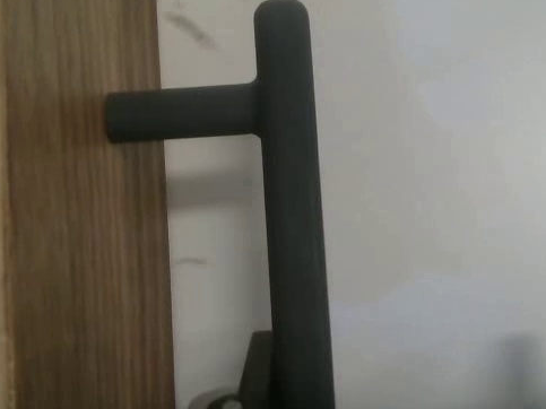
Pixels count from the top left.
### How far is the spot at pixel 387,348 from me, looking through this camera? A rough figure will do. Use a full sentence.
Looking through the camera, the spot at pixel 387,348 is about 0.23 meters away.

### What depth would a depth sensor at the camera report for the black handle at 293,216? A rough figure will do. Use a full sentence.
Seen from the camera, the black handle at 293,216 lies at a depth of 0.16 meters.

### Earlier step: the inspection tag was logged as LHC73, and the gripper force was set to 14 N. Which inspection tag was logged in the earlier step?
Inspection tag LHC73

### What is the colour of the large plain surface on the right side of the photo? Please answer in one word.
White

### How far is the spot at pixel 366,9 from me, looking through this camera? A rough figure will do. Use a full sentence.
The spot at pixel 366,9 lies at roughly 0.25 meters from the camera.

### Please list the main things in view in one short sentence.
The view shows a black bar handle with a short post, a brown wood-grained strip and a plain white surface.

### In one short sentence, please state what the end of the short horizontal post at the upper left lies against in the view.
The end of the post lies against a wood-grained strip.

